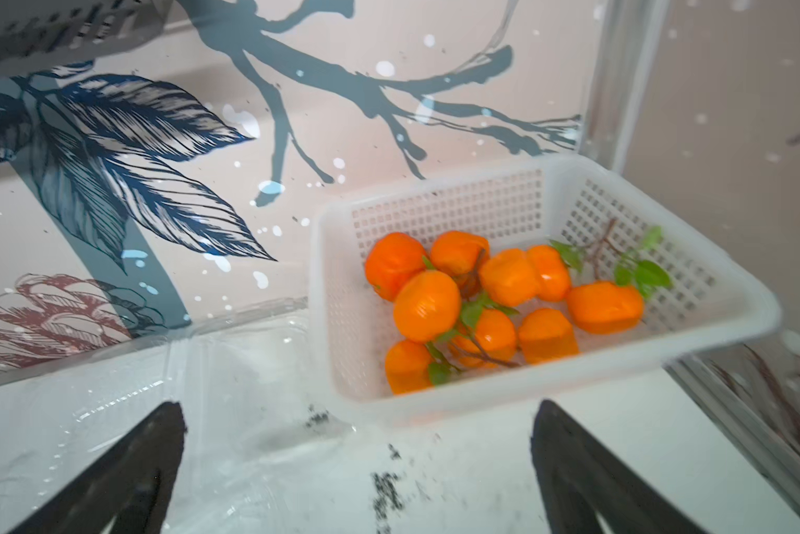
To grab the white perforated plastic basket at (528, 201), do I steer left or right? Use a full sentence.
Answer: In the photo, the white perforated plastic basket at (528, 201) is found to the right of the gripper.
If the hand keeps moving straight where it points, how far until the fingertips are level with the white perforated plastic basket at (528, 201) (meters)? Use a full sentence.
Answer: In the gripper's forward direction, the gap from the tips to the white perforated plastic basket at (528, 201) measures 0.366 meters.
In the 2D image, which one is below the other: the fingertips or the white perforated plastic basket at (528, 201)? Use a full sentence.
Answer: In the 2D image, the fingertips are below the white perforated plastic basket at (528, 201).
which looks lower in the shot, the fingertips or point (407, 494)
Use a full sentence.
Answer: In the shot, point (407, 494) appears lower than the fingertips.
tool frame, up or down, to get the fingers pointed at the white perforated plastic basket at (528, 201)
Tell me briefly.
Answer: Move down.
